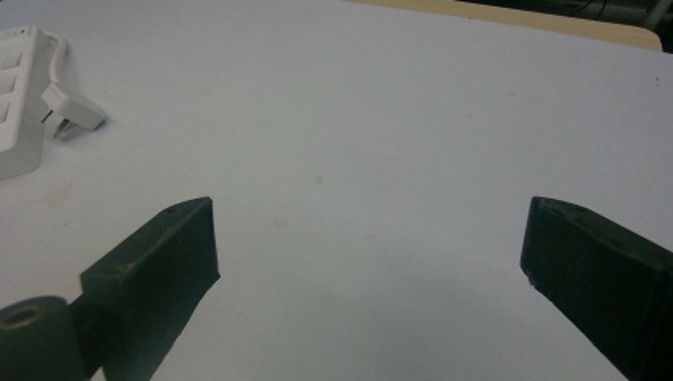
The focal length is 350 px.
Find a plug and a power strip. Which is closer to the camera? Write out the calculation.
Plug: pixel (80, 113), depth ≈ 28.5 cm
Power strip: pixel (24, 42), depth ≈ 35.5 cm
Comparison: 28.5 < 35.5
Answer: plug
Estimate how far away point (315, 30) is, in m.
0.399
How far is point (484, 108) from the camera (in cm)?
28.5
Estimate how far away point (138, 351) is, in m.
0.062
